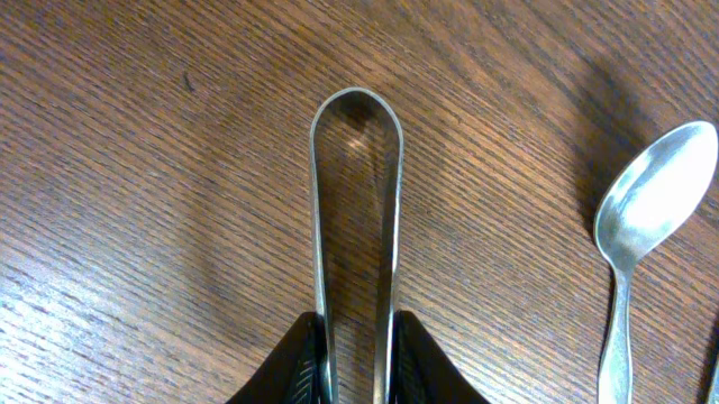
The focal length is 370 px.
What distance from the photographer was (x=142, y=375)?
9.6 centimetres

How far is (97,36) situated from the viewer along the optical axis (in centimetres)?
9.1

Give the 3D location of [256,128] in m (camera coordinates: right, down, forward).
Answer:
(-0.027, -0.020, 0.096)

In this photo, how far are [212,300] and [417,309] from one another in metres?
0.06

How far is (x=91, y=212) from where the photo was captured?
93mm

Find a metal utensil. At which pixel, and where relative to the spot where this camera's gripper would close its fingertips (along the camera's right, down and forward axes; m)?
[356, 202], offset (0.000, -0.034, 0.004)

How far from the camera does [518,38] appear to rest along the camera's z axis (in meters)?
0.10

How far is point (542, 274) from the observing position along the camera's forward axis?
0.11m

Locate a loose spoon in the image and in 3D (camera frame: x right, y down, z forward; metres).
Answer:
(646, 219), at (0.078, 0.004, 0.098)

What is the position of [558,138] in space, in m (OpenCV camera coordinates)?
(0.057, -0.019, 0.104)

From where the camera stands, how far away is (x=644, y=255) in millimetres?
105

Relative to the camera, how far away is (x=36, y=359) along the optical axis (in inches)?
3.70

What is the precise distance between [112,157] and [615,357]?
153 mm

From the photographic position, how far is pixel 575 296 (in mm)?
107

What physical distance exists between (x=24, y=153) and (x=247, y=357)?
77mm
